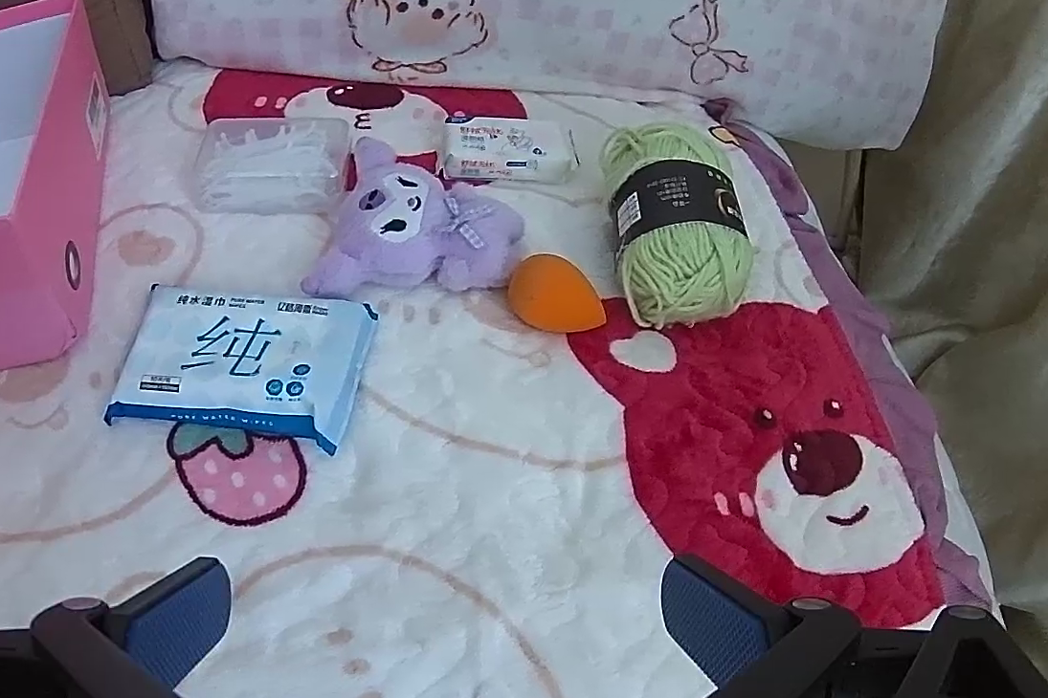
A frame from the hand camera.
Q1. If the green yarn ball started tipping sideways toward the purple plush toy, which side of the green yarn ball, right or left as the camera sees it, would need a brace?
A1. left

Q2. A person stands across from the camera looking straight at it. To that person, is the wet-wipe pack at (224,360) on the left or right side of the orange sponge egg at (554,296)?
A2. right

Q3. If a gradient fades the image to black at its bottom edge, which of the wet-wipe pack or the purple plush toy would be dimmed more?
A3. the wet-wipe pack

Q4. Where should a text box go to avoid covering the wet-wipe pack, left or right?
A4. right

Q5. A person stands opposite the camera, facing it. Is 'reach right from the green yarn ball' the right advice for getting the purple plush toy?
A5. yes

